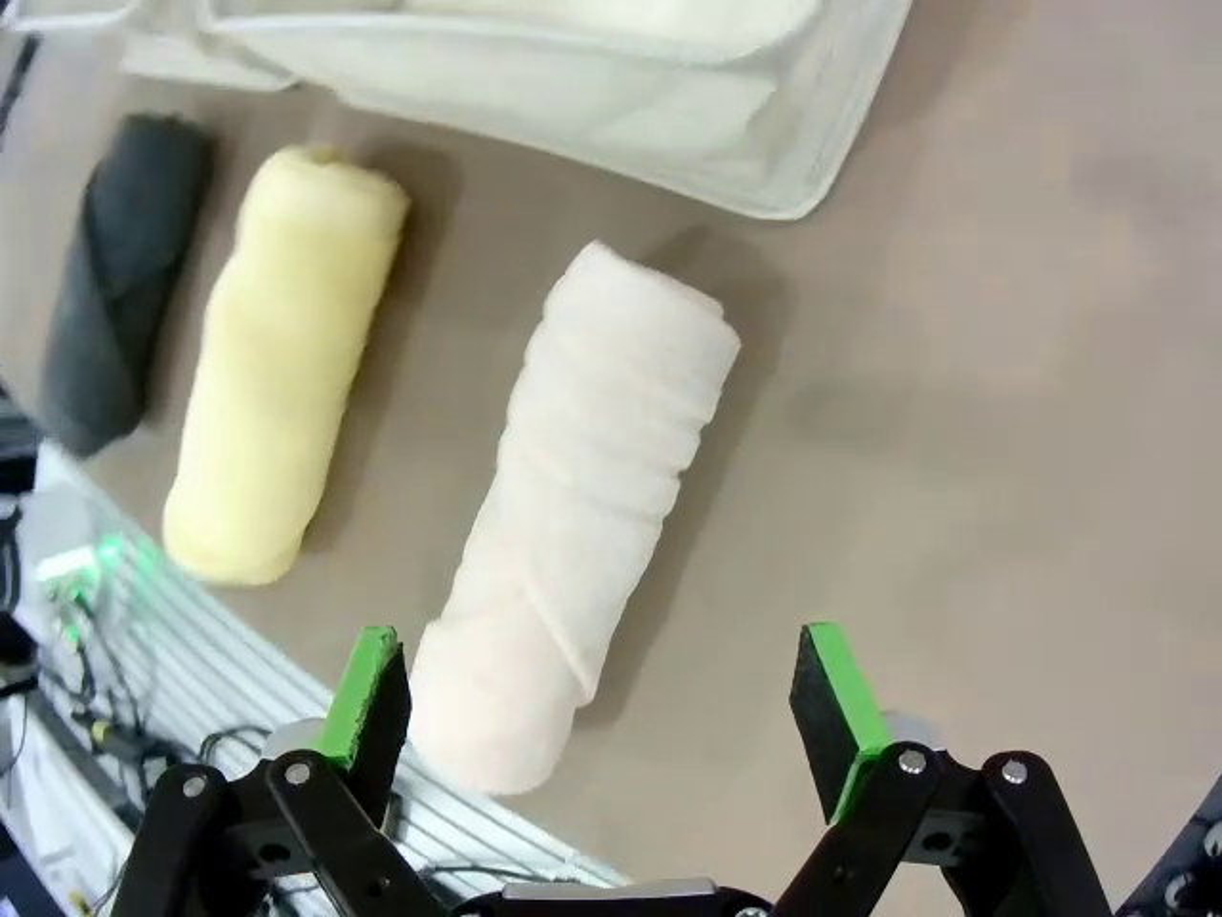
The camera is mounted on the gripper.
depth of the pink towel near (583, 505) (centimetres) ... 24.5
the pink towel near (583, 505) width estimate (centimetres) ... 6.6
